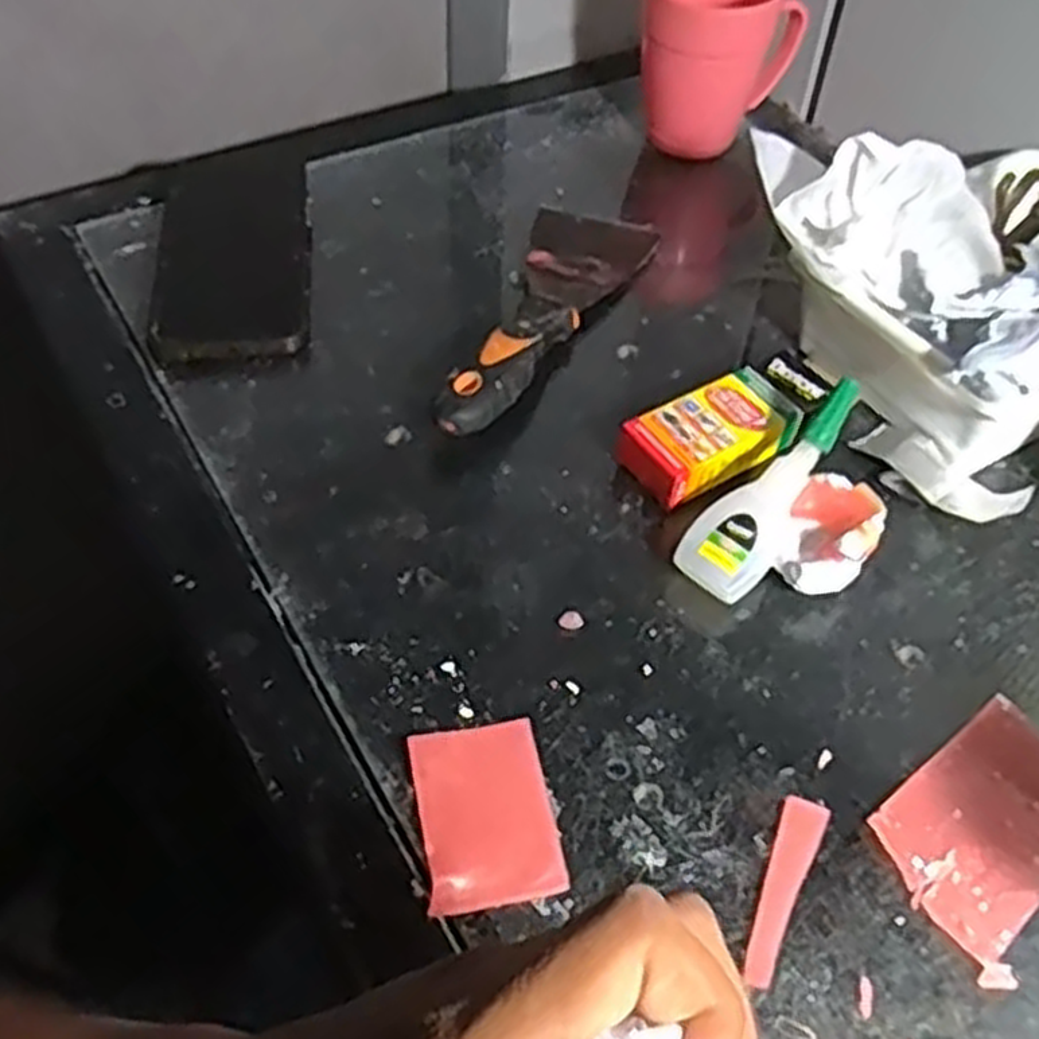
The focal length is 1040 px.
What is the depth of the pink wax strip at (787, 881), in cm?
35.5
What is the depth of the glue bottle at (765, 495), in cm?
43.3
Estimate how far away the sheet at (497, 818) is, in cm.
36.8
